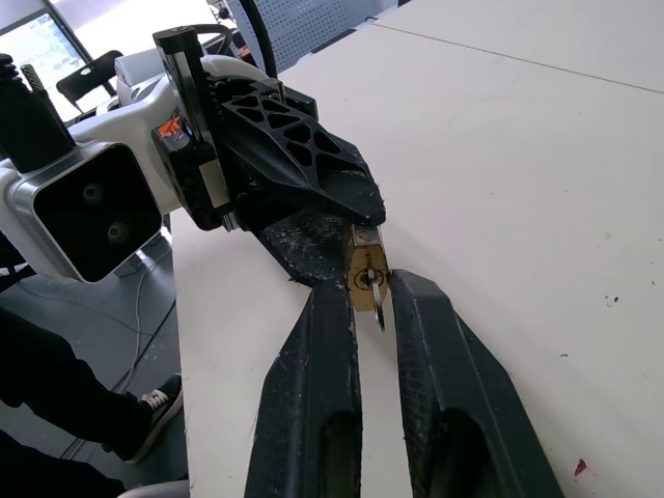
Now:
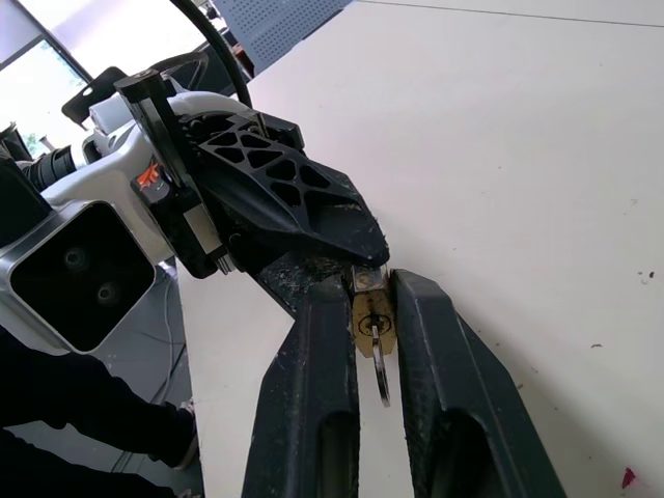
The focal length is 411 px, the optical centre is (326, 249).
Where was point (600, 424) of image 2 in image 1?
[561, 422]
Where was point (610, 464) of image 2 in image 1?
[567, 455]
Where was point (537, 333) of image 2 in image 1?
[514, 340]
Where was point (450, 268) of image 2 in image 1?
[439, 276]
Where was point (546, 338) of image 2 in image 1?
[521, 345]
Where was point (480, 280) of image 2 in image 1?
[466, 290]
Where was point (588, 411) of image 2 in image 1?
[552, 410]
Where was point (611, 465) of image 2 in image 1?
[568, 456]
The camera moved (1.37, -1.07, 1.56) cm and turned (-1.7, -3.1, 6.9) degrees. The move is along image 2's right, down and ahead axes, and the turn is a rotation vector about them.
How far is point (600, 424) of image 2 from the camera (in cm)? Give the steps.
Match in image 1: (561, 422)
Lens distortion: small
Without the rotation = (561, 422) rotated by (1.7, 3.1, -6.9) degrees = (608, 382)
Parallax in y = 382 - 424 = -42 px
Pixels from centre = 382 - 249 = 133 px
Depth = (focal length · move down - pixels from centre · move ahead) / parallax = (411 · (-1.07) - 133 · 1.56) / (-42) = (-439.77 - 207.48) / (-42) = -647.25 / (-42) = 15.4 cm
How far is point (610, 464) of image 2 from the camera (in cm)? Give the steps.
Match in image 1: (567, 455)
Lens distortion: small
Without the rotation = (567, 455) rotated by (1.7, 3.1, -6.9) degrees = (617, 415)
Parallax in y = 415 - 464 = -49 px
Pixels from centre = 415 - 249 = 166 px
Depth = (focal length · move down - pixels from centre · move ahead) / parallax = (411 · (-1.07) - 166 · 1.56) / (-49) = (-439.77 - 258.96) / (-49) = -698.73 / (-49) = 14.3 cm
